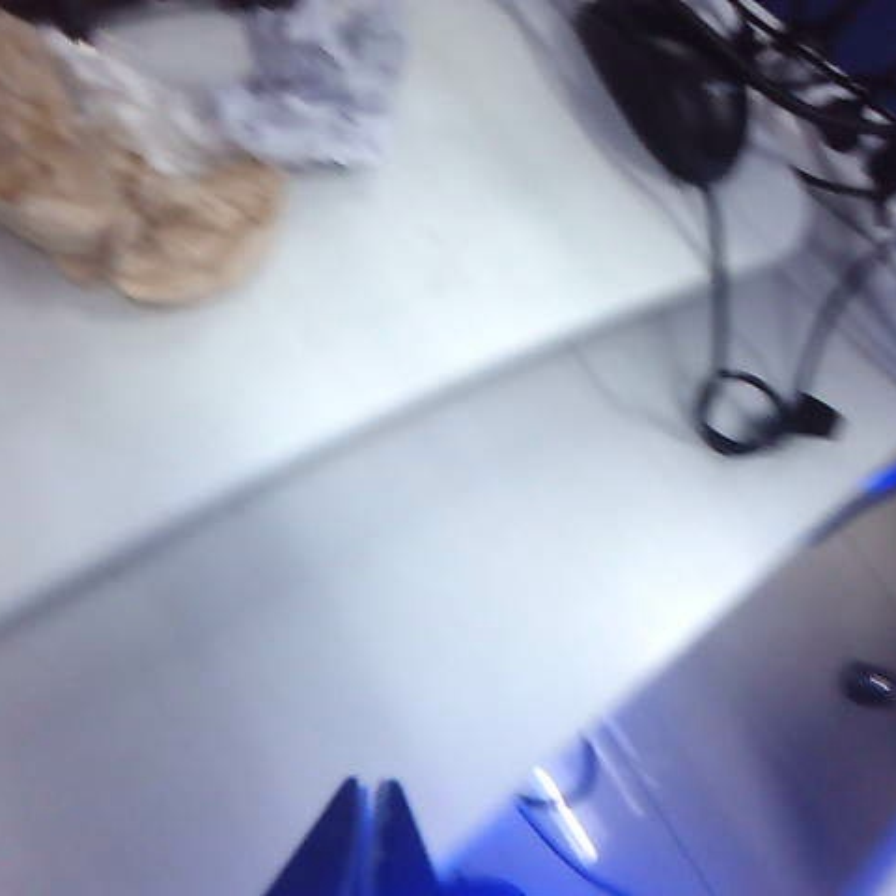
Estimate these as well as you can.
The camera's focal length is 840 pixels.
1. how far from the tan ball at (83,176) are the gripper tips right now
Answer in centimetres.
21.1 cm
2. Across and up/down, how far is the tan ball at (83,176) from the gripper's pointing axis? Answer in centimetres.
left: 9.8 cm and up: 3.0 cm
